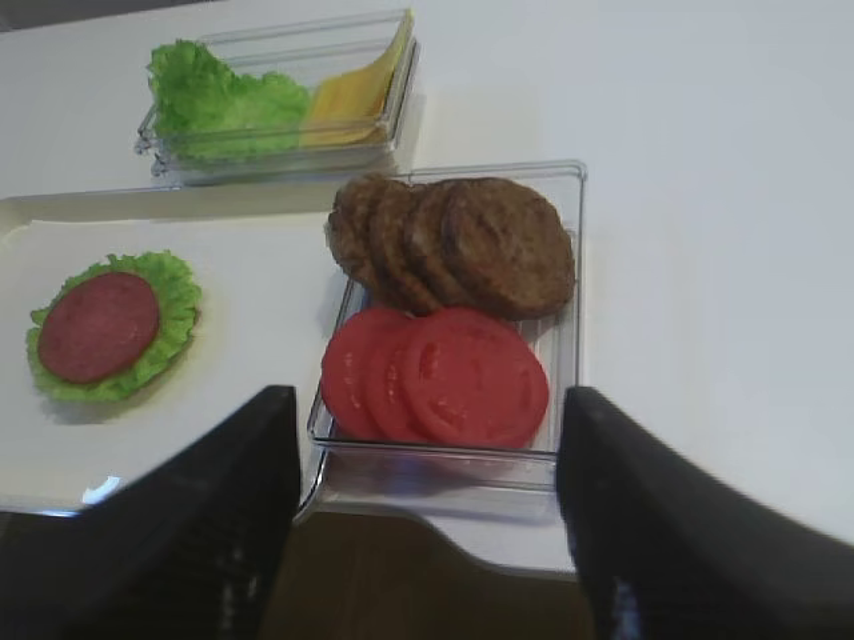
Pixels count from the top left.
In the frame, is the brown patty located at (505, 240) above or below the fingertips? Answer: above
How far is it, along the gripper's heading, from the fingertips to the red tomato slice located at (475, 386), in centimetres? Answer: 19.0 centimetres
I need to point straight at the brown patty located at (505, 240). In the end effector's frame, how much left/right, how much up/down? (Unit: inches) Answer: 1.7 inches to the right, then 1.5 inches down
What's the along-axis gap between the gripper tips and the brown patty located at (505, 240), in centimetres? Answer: 25.2 centimetres
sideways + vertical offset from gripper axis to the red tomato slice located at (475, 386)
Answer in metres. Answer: 0.025 metres to the right, then 0.096 metres down
